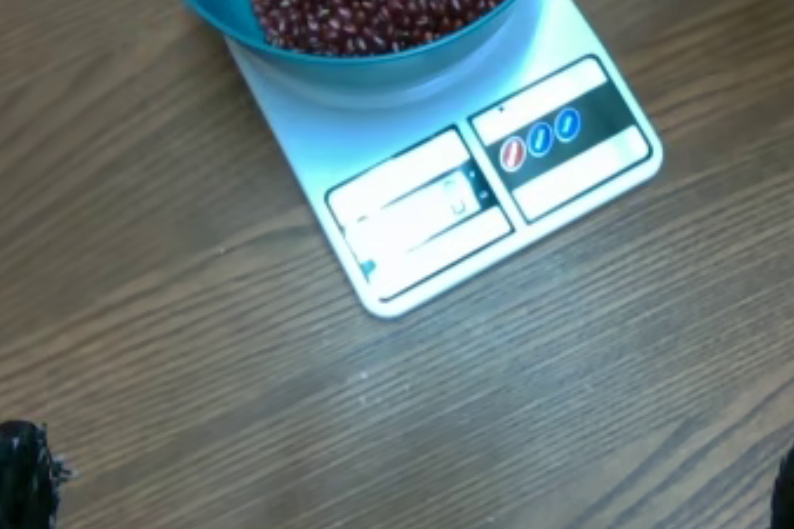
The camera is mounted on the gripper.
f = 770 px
In gripper-forward terms, how far away is the white scale at (452, 163) from the tips in inches? about 9.6 in
Q: lateral offset of the white scale at (452, 163) from the end effector's fingertips. Use inches. 0.5 in right
